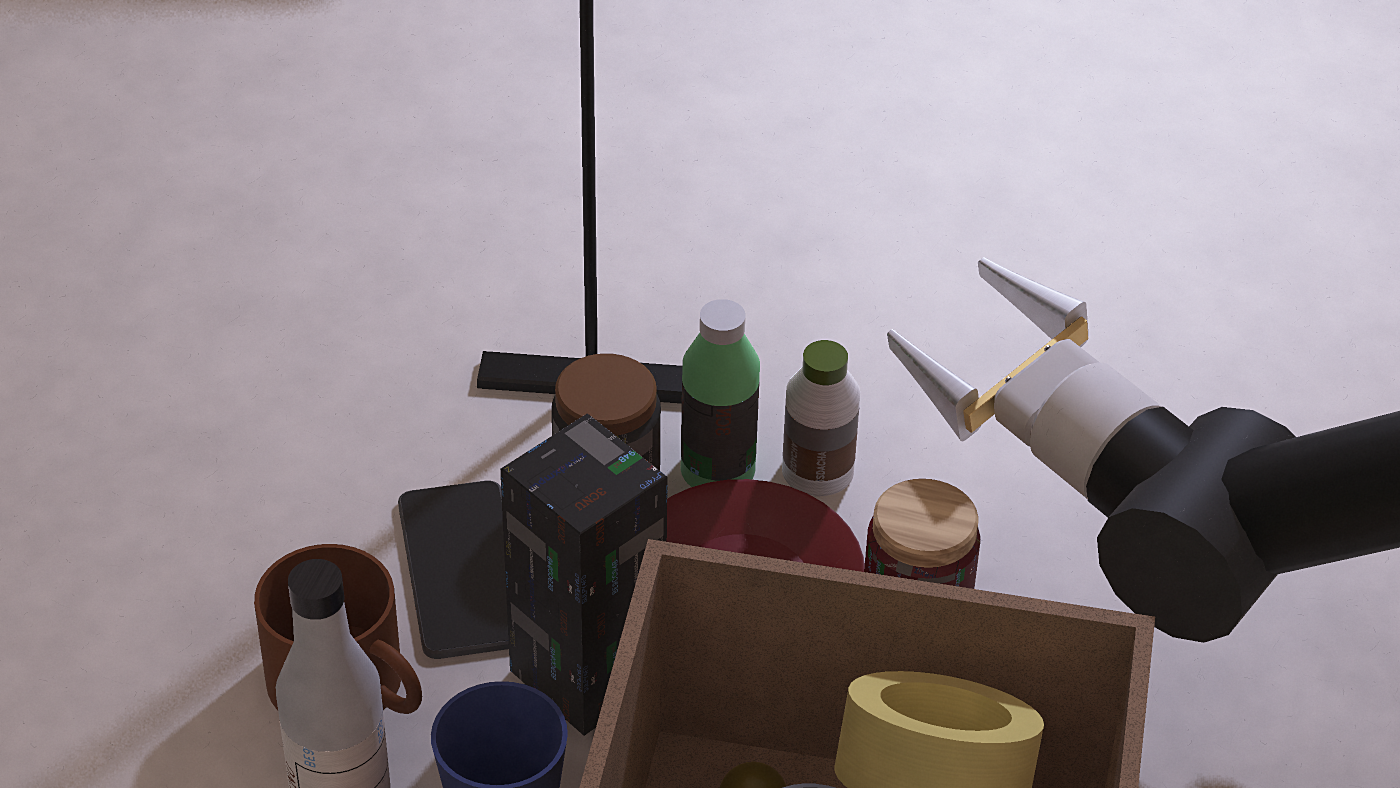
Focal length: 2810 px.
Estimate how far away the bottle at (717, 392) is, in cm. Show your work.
Real span ~ 5.1 cm
Opposite edges: (682, 392), (758, 394)
Span in pixels = sqrt((758 - 682)**2 + (394 - 392)**2) = 76 px
Depth = focal length * real span / span in pixels = 2810 * 5.1 / 76 = 188.6 cm
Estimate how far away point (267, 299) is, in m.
2.06
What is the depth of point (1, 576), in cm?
186.0
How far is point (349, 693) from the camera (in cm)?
159.8
